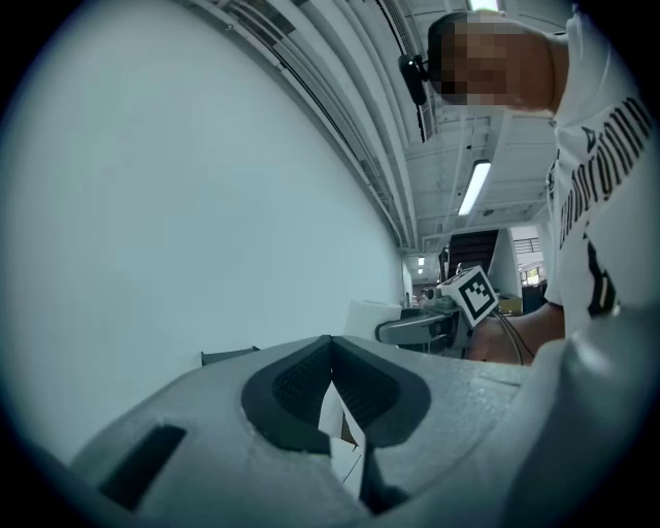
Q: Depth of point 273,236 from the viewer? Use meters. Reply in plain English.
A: It's about 0.614 m away.
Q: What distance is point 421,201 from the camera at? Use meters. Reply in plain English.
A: Estimated at 2.394 m.
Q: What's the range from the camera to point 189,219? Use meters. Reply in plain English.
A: About 0.340 m.
